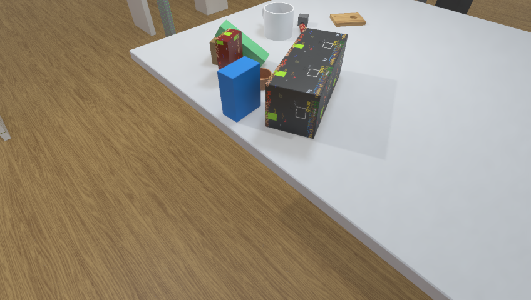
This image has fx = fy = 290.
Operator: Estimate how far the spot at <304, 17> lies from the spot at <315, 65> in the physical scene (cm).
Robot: 43.4 cm
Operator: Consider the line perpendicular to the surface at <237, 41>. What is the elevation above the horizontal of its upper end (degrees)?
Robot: 0°
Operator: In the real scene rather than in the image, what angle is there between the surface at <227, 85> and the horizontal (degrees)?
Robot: 90°
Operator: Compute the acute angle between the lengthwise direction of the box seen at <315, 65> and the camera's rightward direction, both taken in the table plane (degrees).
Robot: 68°
